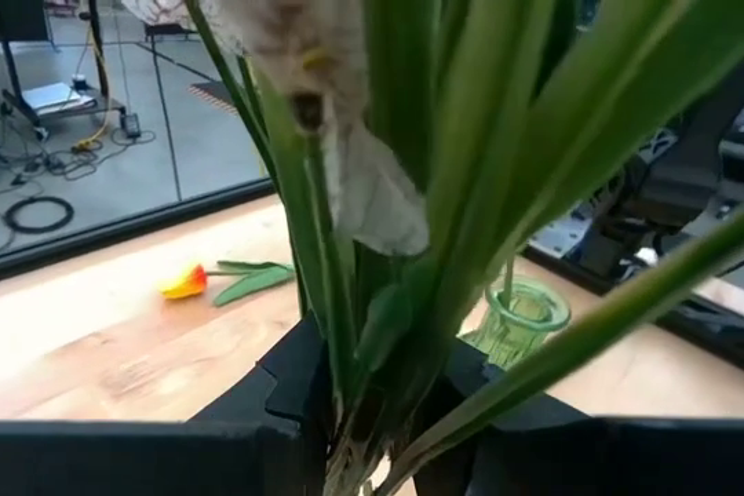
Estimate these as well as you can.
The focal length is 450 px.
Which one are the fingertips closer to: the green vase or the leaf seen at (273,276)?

green vase

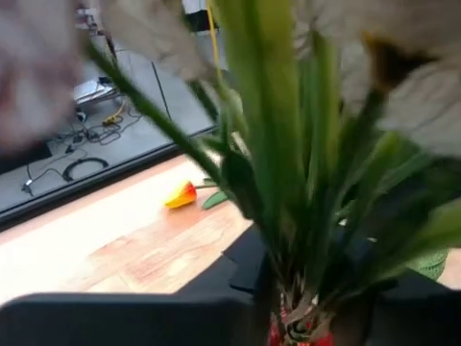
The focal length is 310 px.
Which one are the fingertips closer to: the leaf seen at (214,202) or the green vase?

green vase

